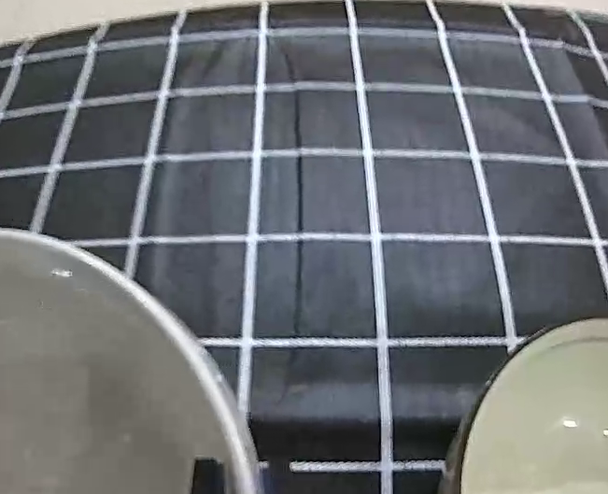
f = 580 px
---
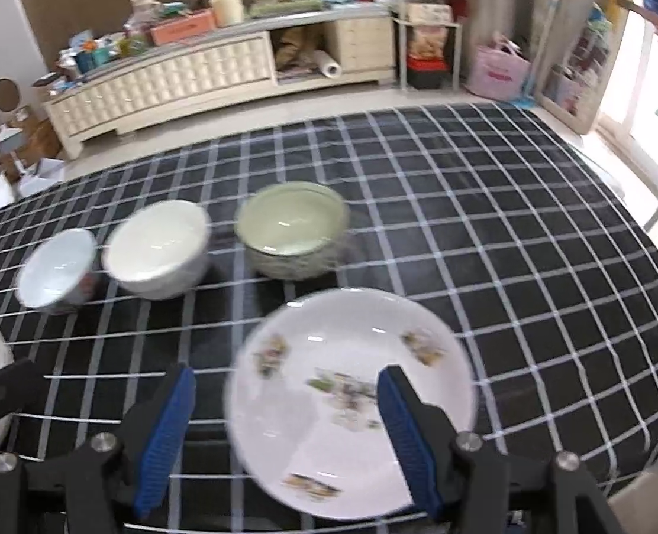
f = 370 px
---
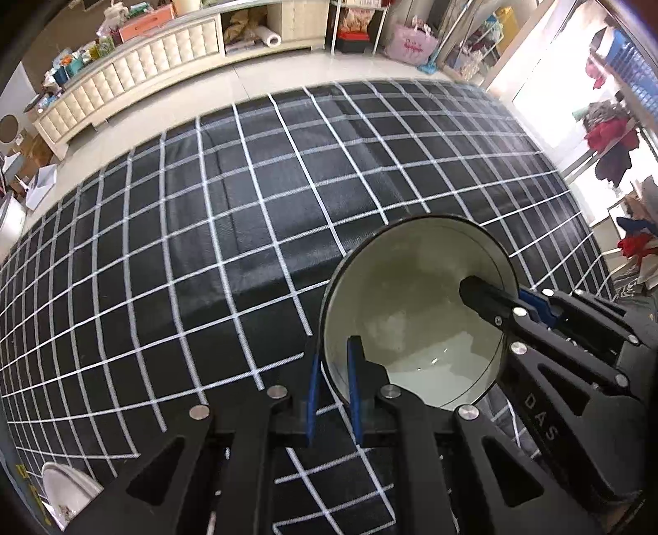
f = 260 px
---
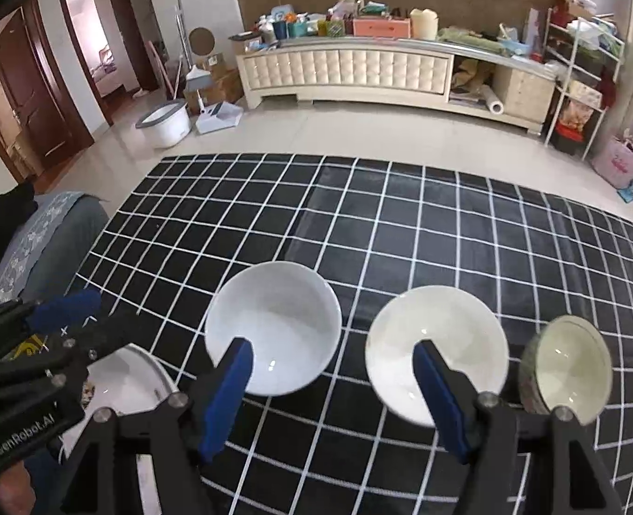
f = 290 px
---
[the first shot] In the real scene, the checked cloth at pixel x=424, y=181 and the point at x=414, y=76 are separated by 3 in, point to point.
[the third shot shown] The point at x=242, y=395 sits 7 in from the camera.
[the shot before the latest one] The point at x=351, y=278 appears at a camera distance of 5 in.
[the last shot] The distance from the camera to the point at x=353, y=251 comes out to 12 in.
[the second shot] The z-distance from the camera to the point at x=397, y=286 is 13 in.
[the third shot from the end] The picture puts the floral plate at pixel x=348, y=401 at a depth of 10 in.
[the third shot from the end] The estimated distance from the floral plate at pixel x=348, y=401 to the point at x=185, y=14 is 65 in.
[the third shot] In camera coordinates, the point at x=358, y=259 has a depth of 5 in.
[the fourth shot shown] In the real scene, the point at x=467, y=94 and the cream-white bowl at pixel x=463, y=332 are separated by 61 in, point to point.
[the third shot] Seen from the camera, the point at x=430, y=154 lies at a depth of 11 in.
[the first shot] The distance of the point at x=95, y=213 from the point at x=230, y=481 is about 7 in.
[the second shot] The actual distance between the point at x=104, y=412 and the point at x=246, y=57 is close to 63 in.
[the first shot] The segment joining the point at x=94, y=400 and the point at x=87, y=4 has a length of 48 in.
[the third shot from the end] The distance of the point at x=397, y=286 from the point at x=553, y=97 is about 77 in.
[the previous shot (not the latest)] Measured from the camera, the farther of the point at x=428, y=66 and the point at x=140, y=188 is the point at x=428, y=66.
